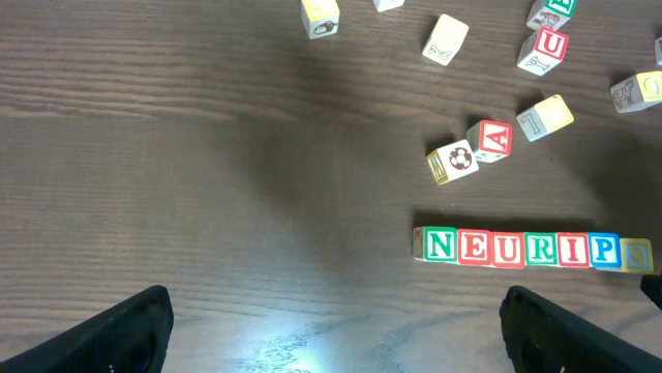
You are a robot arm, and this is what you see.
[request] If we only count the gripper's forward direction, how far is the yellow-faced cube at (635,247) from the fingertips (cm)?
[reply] 17.4 centimeters.
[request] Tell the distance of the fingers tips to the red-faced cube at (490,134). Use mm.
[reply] 267 millimeters.
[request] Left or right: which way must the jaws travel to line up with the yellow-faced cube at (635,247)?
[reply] Right.
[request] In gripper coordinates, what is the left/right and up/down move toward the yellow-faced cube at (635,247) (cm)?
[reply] Right by 27.0 centimeters and down by 10.7 centimeters.
